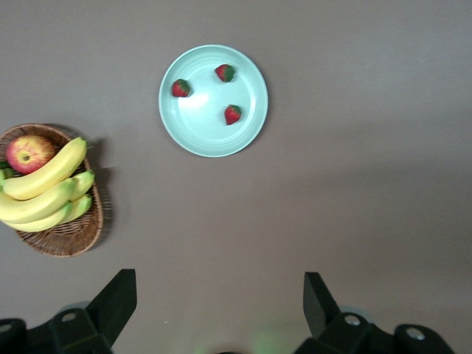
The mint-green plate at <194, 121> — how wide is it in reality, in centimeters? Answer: approx. 20.0 centimeters
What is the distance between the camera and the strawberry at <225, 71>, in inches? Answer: approx. 19.7 inches
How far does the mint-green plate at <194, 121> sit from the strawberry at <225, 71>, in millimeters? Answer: approx. 111 millimeters
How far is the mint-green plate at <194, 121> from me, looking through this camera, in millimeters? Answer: approx. 550 millimeters
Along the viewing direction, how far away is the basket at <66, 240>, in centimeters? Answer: approx. 61.2 centimeters
